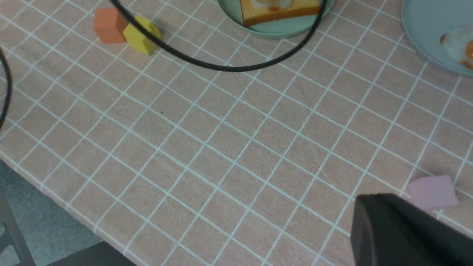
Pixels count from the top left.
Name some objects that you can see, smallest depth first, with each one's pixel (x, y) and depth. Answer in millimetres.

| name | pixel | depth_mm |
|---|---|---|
| pink block | [438, 193] | 373 |
| yellow block | [136, 40] | 479 |
| orange block | [108, 24] | 486 |
| light blue plate | [424, 21] | 502 |
| green plate | [282, 28] | 509 |

